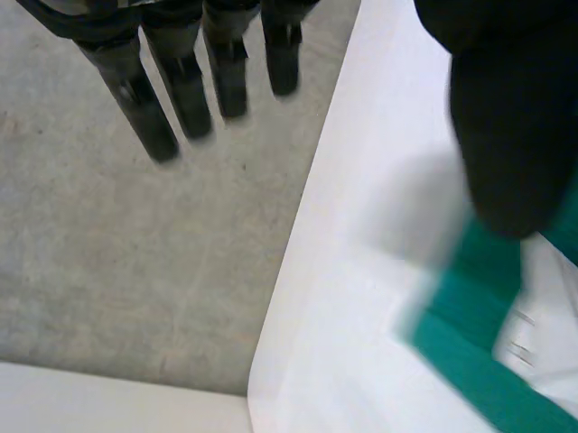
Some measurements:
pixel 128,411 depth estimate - 46.8cm
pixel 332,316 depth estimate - 33.2cm
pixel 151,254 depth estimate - 52.5cm
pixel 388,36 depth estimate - 38.7cm
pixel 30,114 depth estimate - 46.5cm
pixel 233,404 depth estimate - 54.2cm
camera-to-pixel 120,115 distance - 49.0cm
